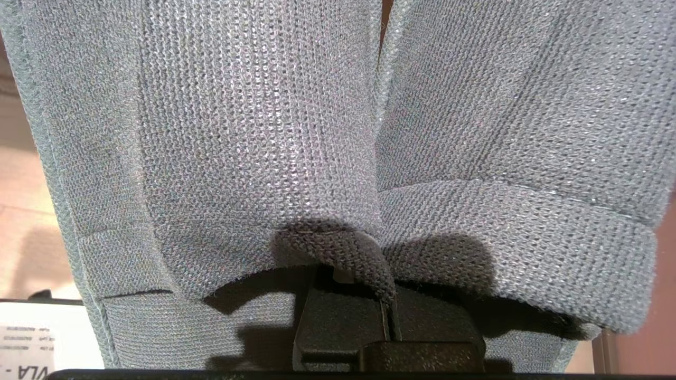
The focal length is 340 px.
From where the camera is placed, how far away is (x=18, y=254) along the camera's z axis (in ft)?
2.096

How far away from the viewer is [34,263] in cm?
63.5

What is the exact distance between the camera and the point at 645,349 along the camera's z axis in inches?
21.77

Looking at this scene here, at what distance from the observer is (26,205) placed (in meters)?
0.677

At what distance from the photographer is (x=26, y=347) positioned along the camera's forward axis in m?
0.369

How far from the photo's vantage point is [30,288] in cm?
61.7

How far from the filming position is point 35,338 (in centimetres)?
37.3
